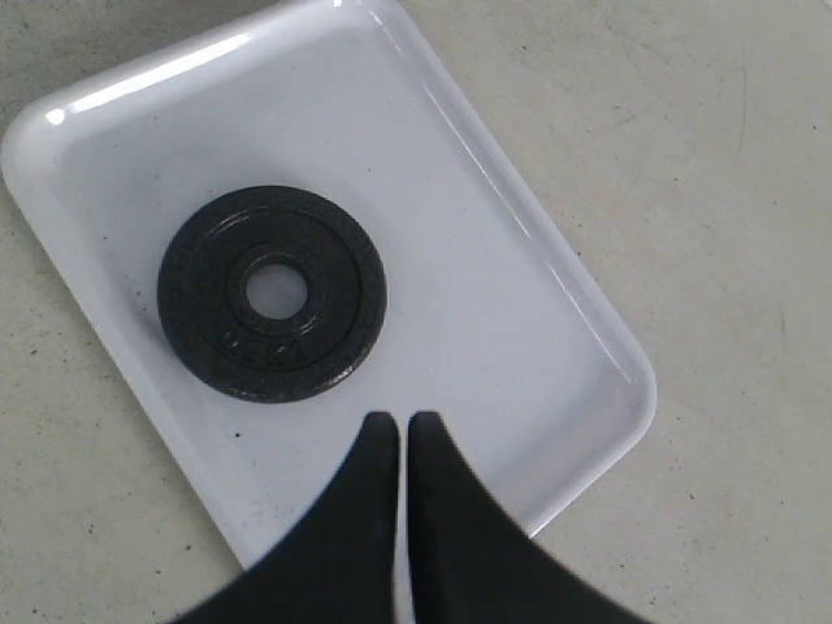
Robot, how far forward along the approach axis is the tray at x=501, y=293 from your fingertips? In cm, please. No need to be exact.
Around 18 cm.
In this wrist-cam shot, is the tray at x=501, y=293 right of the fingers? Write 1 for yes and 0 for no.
1
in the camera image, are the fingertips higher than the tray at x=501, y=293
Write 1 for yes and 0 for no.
0.
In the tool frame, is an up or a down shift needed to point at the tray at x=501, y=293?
Down.
